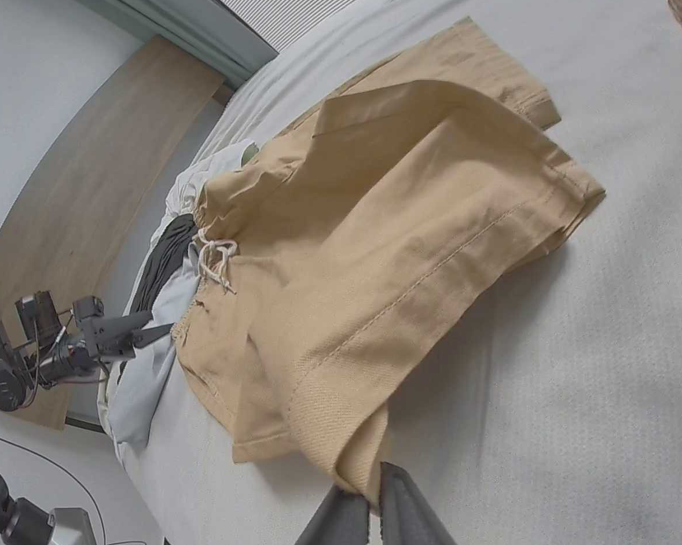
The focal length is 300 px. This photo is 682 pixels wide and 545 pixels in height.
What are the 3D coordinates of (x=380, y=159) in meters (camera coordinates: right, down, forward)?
(0.025, -0.077, 0.199)

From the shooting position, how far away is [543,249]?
0.124 m

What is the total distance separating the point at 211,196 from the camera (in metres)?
0.351

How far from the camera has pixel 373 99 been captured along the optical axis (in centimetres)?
17.8

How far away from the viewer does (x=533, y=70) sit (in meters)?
0.179

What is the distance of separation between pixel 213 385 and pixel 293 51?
106.8 centimetres

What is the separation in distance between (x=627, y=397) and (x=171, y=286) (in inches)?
22.73

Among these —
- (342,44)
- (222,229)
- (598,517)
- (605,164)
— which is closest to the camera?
(598,517)

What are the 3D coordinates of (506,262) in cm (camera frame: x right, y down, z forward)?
(6.6, -0.5, 11.0)

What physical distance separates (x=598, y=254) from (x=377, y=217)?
10.7 cm

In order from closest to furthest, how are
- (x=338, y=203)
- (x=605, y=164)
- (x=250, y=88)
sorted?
(x=605, y=164) → (x=338, y=203) → (x=250, y=88)

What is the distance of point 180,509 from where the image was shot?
0.252m

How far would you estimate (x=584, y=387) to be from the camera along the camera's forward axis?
0.091 metres

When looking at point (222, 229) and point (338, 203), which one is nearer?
point (338, 203)

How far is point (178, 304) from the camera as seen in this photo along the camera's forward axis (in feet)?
1.481

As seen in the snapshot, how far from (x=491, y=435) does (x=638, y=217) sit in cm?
12.2

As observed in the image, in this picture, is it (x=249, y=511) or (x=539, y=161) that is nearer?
(x=539, y=161)

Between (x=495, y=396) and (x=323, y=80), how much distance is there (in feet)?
1.787

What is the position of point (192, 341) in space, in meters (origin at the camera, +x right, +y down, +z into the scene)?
(-0.184, 0.081, 0.345)

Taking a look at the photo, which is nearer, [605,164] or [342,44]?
[605,164]

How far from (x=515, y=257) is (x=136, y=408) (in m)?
0.521

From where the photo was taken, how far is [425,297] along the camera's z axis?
103 mm

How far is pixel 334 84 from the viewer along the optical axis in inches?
17.07
